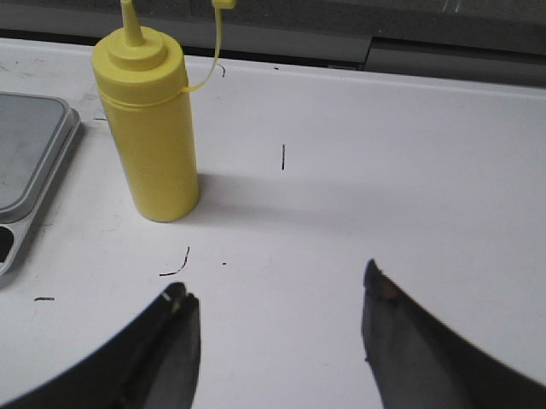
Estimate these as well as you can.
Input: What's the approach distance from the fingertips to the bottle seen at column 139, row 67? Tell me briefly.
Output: Looks like 18.6 centimeters.
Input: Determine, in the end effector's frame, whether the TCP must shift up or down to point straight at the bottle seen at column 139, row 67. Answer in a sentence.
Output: In the gripper frame, the vertical direction toward the bottle seen at column 139, row 67 is up.
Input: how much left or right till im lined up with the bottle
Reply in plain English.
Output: 8.9 centimeters to the left to line up with the bottle.
